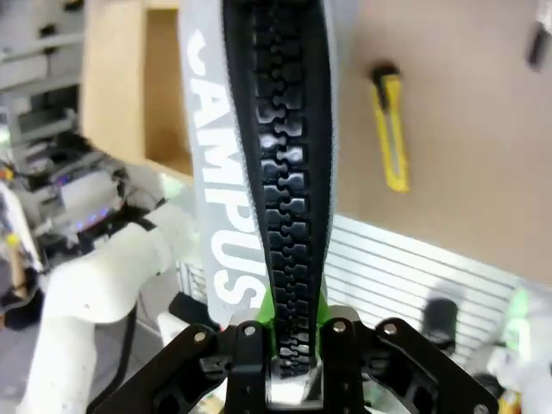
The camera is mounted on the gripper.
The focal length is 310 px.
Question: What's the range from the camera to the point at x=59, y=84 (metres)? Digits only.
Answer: 1.548

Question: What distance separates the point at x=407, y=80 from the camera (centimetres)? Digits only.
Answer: 30.5

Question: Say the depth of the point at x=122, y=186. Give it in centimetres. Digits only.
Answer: 238.4

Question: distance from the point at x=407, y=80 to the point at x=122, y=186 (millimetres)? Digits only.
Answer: 2524

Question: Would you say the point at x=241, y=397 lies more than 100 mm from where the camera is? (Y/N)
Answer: N

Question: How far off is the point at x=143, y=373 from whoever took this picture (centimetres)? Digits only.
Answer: 8.5

